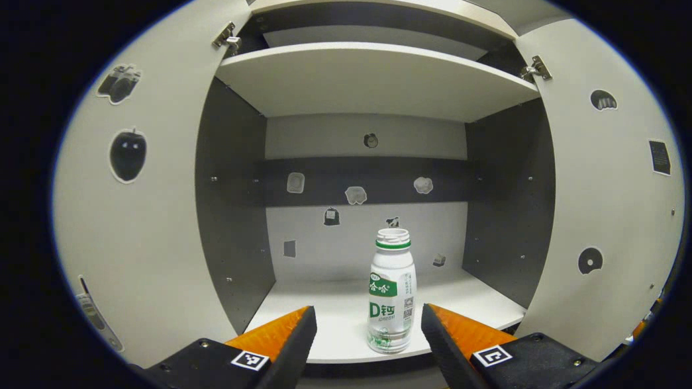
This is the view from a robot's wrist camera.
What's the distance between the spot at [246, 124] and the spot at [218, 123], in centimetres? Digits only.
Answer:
10.7
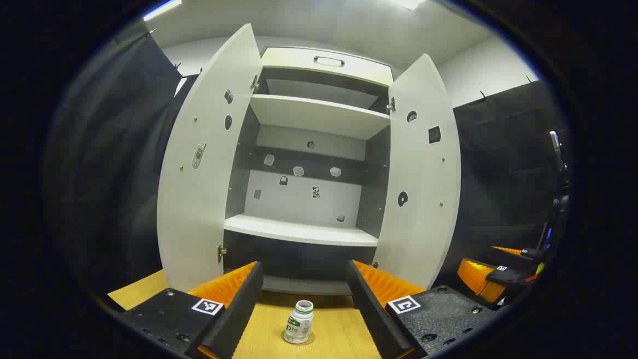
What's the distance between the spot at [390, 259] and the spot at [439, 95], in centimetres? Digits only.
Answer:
46.2
